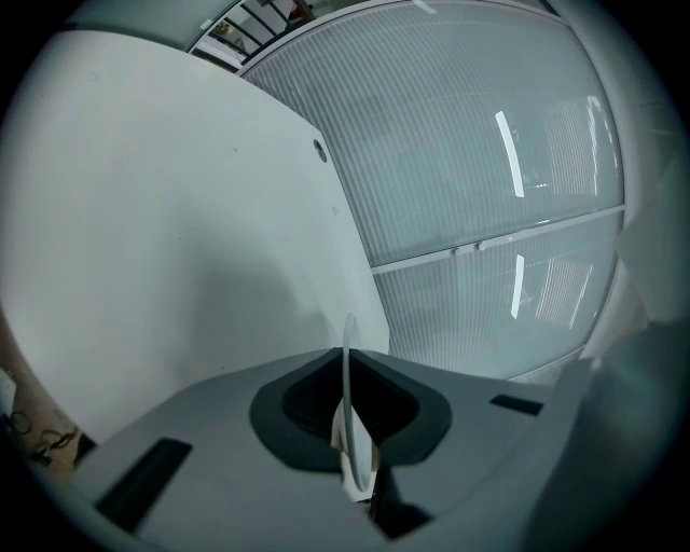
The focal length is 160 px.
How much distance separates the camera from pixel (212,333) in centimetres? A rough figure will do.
about 9 centimeters

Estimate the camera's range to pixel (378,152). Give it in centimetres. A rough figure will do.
about 49 centimeters

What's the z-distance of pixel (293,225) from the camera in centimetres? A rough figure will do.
about 22 centimeters

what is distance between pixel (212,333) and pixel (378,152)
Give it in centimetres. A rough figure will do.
about 65 centimeters

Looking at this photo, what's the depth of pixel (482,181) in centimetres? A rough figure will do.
about 44 centimeters

